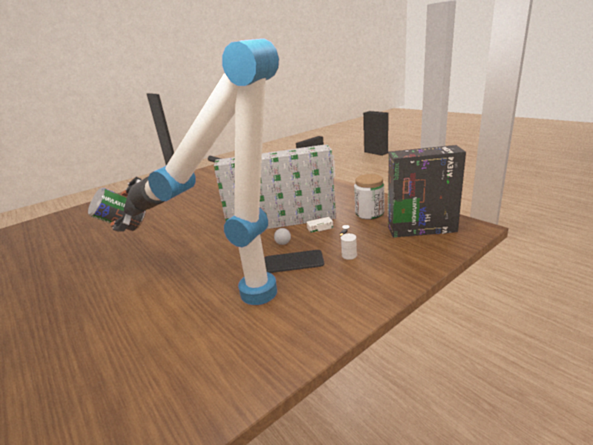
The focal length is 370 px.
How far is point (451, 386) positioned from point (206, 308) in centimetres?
104.3

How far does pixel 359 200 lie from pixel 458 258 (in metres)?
0.308

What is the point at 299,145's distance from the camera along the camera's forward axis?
246.8cm

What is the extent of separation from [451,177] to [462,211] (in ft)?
6.168

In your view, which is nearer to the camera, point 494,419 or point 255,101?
point 255,101

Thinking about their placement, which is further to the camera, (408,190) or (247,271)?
(408,190)

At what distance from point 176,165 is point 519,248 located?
206.5cm

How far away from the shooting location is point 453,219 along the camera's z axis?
0.913 m

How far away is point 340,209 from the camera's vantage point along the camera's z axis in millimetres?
1124

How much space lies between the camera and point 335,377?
1.430 metres

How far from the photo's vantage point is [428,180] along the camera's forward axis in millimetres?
868

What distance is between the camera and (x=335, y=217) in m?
1.069

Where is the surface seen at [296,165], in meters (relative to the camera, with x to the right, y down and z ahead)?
(-0.001, -0.154, 0.986)

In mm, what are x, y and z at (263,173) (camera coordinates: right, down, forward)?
(-89, -130, 985)

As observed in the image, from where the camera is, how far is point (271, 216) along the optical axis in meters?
1.043

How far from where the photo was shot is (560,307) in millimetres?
1640

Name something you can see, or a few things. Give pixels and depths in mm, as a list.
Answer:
- box (319, 225): 1005 mm
- ball (282, 236): 941 mm
- jar (369, 196): 1006 mm

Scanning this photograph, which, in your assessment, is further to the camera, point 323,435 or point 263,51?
point 323,435
